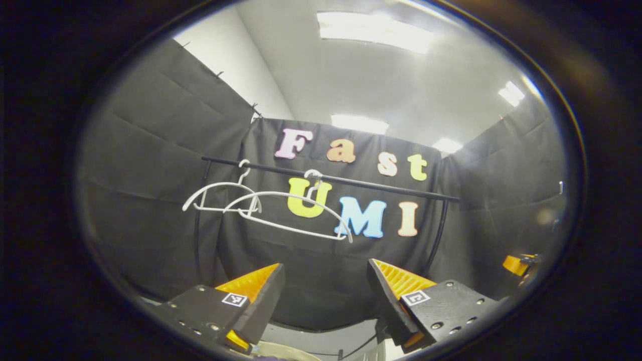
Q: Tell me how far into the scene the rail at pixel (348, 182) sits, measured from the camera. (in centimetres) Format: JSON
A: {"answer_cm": 45}
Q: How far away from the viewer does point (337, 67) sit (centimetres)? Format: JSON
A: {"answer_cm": 179}
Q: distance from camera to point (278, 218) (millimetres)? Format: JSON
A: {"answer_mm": 1146}
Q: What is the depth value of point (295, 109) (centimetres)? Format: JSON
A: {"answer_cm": 328}
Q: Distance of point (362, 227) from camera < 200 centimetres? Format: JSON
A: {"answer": true}
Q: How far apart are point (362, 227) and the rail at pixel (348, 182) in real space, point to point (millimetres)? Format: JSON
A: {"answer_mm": 776}
